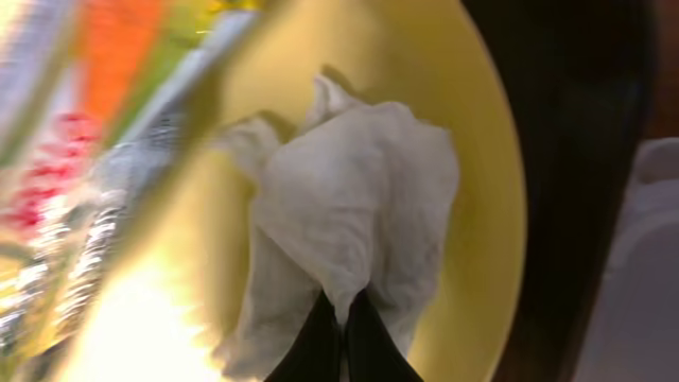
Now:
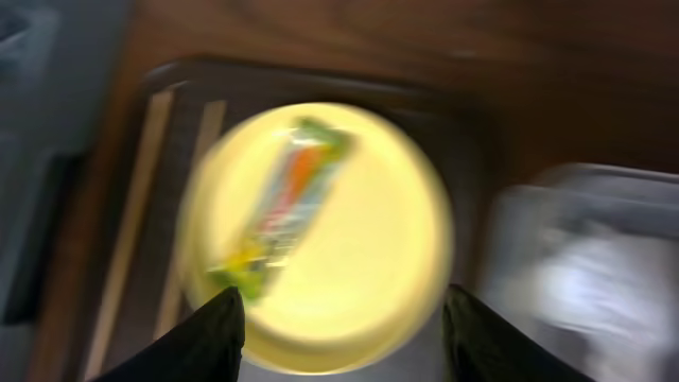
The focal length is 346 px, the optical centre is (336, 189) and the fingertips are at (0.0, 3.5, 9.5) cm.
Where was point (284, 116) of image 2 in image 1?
out of view
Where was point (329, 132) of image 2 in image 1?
out of view
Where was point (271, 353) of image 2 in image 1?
out of view
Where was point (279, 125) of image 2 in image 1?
out of view
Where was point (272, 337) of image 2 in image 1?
out of view
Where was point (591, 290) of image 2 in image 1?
out of view
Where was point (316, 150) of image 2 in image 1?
out of view
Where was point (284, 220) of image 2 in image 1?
[72, 197]
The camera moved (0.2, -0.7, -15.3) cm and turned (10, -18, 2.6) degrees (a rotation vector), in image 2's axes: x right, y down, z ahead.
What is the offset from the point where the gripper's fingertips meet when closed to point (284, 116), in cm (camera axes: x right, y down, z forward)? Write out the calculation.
Same point in image 1: out of view, so can't triangulate
Estimated depth ≈ 25.2 cm
Right of the camera = (x - centre x) × depth / focal length = (284 - 336) × 25.2 / 346 = -3.8 cm
Down from the camera = (y - centre y) × depth / focal length = (116 - 189) × 25.2 / 346 = -5.3 cm
Offset = (right, down, depth) - fingertips = (-3.8, -5.3, 25.2) - (0.0, 3.5, 9.5) = (-3.8, -8.8, 15.7) cm
Between the fingers? no
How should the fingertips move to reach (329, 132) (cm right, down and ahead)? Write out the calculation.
Same point in image 1: out of view, so can't triangulate
Estimated depth ≈ 24.9 cm
Right of the camera = (x - centre x) × depth / focal length = (329 - 336) × 24.9 / 346 = -0.5 cm
Down from the camera = (y - centre y) × depth / focal length = (132 - 189) × 24.9 / 346 = -4.1 cm
Offset = (right, down, depth) - fingertips = (-0.5, -4.1, 24.9) - (0.0, 3.5, 9.5) = (-0.5, -7.6, 15.4) cm
Between the fingers? no
